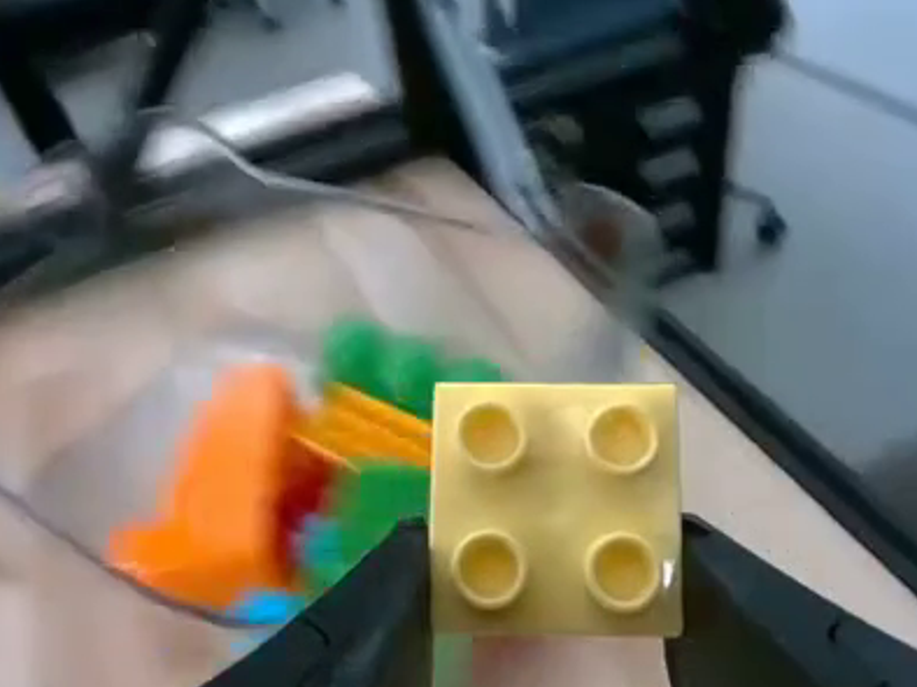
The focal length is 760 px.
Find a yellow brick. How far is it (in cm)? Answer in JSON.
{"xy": [552, 452], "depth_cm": 9.3}
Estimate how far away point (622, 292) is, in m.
0.37
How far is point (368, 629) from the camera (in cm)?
7.1
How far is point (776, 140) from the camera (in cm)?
207.7
